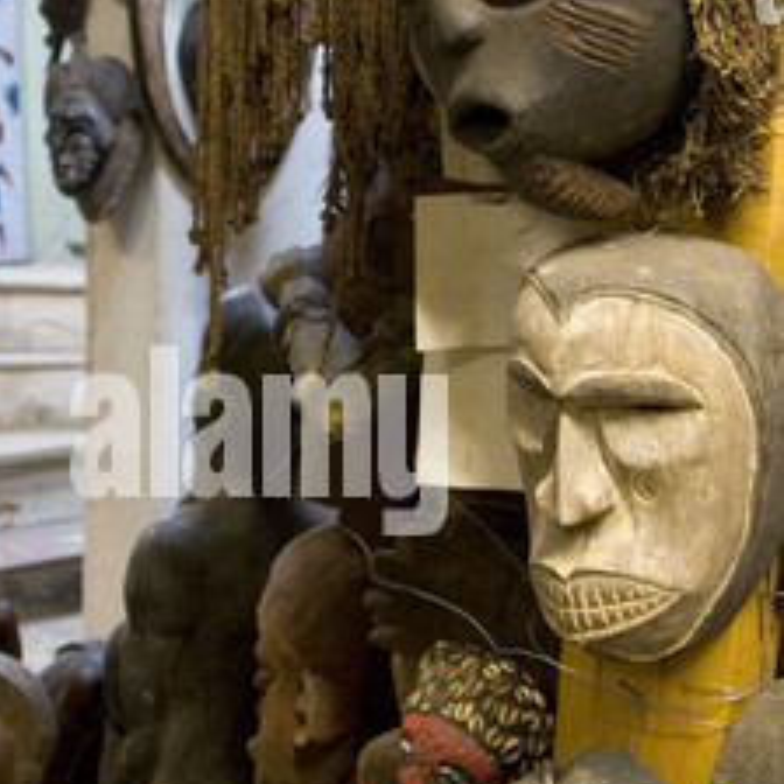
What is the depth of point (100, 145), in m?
3.24
